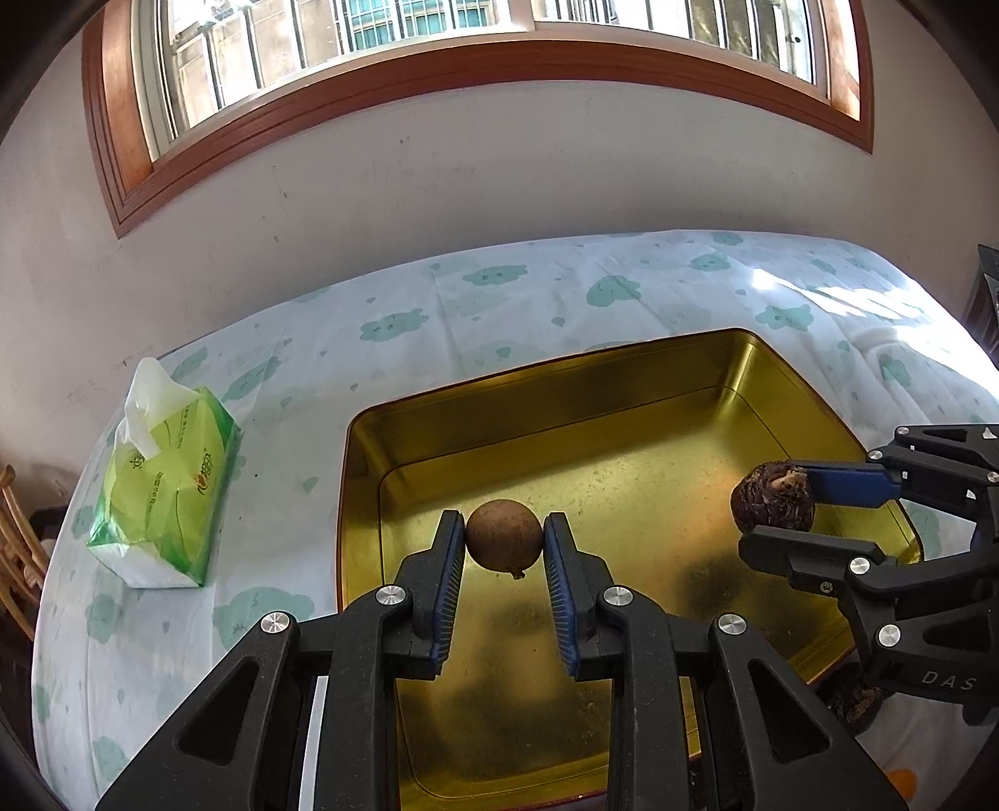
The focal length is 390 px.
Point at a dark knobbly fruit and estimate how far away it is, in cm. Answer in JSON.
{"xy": [504, 539], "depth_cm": 11.1}
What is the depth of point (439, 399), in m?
0.189
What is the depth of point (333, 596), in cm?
16.3
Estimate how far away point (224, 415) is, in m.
0.234
